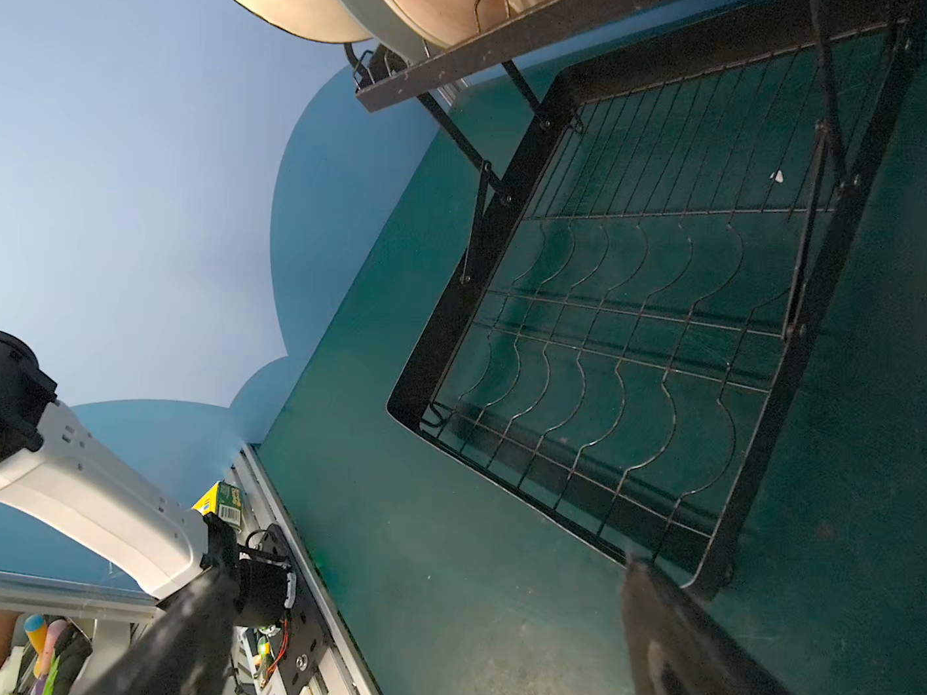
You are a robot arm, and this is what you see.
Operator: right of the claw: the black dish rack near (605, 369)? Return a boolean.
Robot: True
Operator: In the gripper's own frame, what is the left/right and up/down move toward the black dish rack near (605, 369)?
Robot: Right by 0.164 meters and down by 0.100 meters
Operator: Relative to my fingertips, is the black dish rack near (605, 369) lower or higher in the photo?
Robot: Higher
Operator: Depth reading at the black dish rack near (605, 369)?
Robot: 0.370 meters
